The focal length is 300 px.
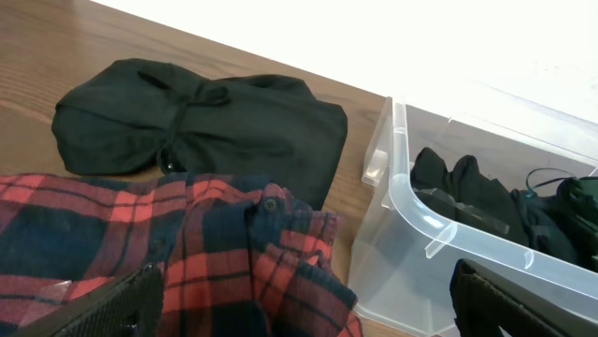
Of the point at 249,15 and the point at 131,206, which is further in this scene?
the point at 249,15

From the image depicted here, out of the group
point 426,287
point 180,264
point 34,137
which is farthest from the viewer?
point 34,137

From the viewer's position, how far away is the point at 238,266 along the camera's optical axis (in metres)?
0.167

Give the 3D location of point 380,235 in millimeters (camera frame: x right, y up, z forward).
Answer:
(54, -45, 205)

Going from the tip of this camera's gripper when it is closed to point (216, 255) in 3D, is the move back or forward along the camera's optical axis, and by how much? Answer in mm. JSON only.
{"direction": "forward", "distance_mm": 73}

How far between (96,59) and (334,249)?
0.428m

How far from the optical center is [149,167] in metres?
0.308

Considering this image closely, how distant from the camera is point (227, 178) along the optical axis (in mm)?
241

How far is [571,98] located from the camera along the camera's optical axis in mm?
530

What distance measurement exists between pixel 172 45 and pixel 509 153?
0.550 meters

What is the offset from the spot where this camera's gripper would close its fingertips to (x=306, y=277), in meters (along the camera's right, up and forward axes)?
(0.005, -0.034, 0.095)

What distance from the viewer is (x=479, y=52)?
50.9cm

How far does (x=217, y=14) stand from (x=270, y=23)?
0.101m

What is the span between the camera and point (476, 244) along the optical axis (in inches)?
6.47

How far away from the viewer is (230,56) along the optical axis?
0.550 metres

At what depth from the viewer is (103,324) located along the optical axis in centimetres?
6.8

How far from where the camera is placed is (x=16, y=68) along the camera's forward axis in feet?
1.222

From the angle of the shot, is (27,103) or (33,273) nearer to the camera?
(33,273)

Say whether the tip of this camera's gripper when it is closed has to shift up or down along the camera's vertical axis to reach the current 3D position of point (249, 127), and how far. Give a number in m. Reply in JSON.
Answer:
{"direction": "up", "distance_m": 0.078}

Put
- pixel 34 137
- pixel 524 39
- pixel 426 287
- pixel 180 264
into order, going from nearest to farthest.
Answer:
pixel 180 264
pixel 426 287
pixel 34 137
pixel 524 39

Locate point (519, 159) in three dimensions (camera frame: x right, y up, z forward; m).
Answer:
(0.289, 0.013, 0.397)

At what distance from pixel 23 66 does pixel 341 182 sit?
1.394 feet

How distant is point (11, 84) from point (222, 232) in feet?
1.195

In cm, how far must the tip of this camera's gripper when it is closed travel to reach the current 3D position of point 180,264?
10.2

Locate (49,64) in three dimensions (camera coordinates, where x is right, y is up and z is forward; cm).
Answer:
(-33.2, 13.8, 39.6)

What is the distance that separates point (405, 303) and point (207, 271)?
0.509 ft
